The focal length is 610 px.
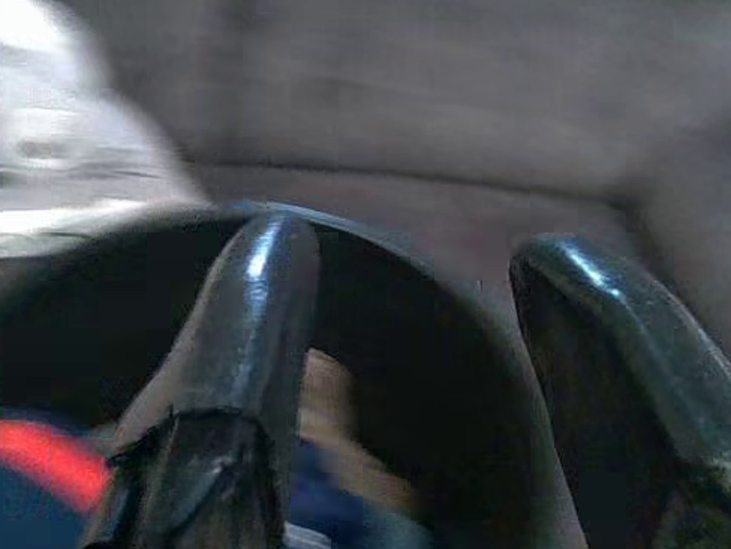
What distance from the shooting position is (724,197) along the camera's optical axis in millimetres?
915

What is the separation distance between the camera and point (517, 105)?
3.081 feet

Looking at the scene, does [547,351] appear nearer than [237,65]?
Yes

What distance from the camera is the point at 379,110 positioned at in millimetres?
923

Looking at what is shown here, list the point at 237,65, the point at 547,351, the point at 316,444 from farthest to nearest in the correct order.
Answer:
the point at 237,65 > the point at 316,444 > the point at 547,351

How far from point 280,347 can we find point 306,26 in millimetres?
905

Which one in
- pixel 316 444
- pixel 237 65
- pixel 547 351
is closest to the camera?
pixel 547 351

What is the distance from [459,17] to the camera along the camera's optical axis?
0.902 m

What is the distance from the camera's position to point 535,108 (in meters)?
0.943

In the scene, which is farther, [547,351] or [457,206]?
[457,206]

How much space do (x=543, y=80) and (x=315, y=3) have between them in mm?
354

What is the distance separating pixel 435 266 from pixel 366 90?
1.966ft

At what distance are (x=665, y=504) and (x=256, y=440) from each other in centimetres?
4.2

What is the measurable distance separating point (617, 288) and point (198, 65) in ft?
3.042

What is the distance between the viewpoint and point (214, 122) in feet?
3.041

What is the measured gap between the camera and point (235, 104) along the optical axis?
0.916 meters

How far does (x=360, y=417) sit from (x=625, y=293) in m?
0.406

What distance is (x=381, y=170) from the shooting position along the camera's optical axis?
0.954 m

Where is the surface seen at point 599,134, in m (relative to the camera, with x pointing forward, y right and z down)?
(0.967, 0.362, -0.216)

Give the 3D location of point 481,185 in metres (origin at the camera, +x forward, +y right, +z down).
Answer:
(0.978, 0.182, -0.140)

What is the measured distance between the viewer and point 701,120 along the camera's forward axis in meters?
0.980

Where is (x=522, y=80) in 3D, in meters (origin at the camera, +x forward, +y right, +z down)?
(0.929, 0.232, -0.288)

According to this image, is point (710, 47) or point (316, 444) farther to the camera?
point (710, 47)
